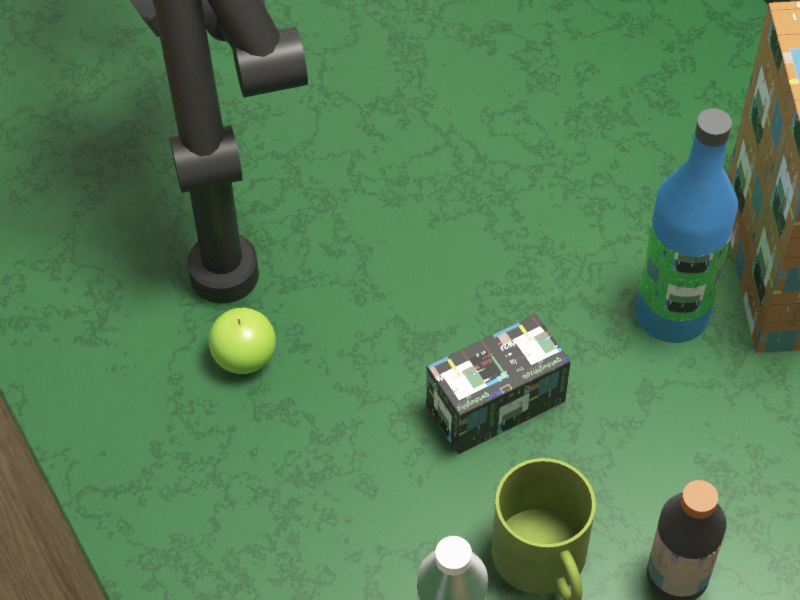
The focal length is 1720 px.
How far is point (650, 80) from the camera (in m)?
1.945
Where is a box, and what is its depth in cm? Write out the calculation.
Position in the image: (497, 383)
Edges: (432, 415), (562, 351)
Size in pixels = √((562 − 432)² + (415 − 351)²) = 145 px
Physical size ≈ 14.3 cm
Depth = focal length × physical size / size in pixels = 1720 × 14.3 / 145 = 169.6 cm
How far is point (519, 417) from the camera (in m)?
1.681
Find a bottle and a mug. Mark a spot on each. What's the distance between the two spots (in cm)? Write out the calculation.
Bottle: pixel (686, 543), depth ≈ 149.4 cm
Mug: pixel (543, 517), depth ≈ 163.1 cm
Gap in the image plane ≈ 11.3 cm
Depth gap = 163.1 − 149.4 = 13.7 cm
Distance = √(gap in the image plane² + depth gap²) = √(11.3² + 13.7²) = 17.8 cm
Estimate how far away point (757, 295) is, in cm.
171.2
